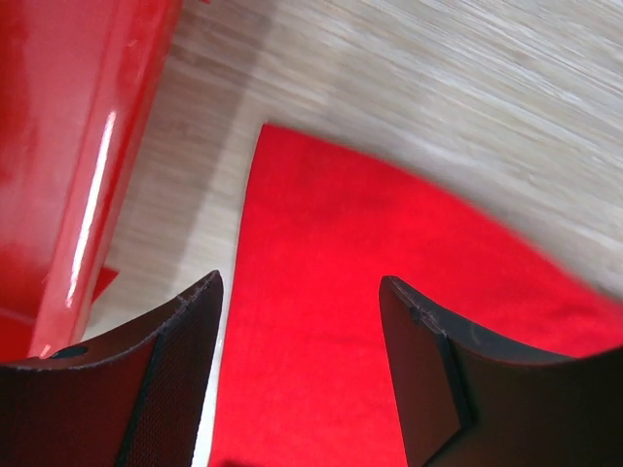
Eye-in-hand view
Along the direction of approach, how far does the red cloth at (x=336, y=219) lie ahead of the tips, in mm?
65 mm
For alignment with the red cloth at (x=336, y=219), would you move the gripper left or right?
right
